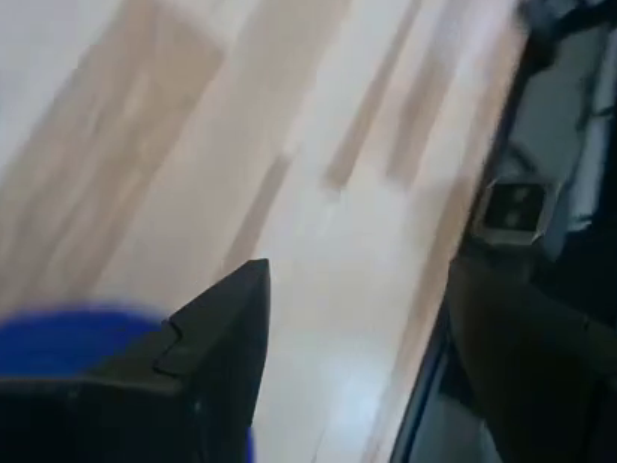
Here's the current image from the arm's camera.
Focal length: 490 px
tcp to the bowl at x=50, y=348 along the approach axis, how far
0.049 m
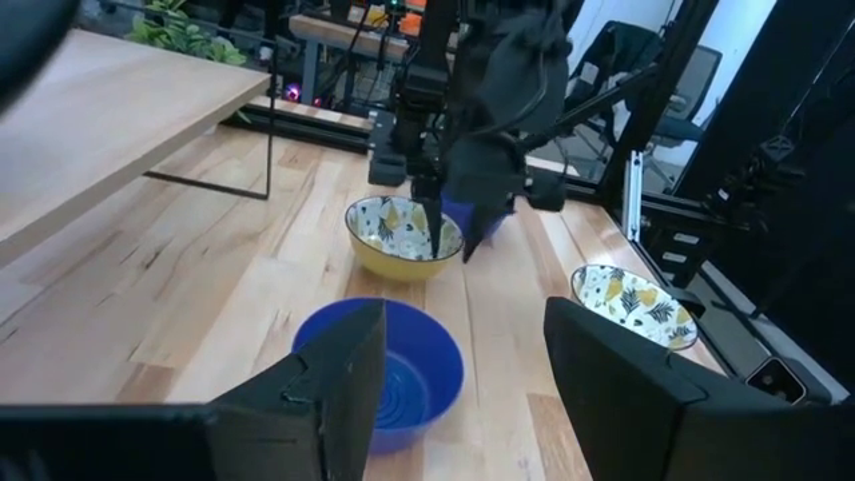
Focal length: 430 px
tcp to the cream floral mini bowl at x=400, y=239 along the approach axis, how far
0.366 m
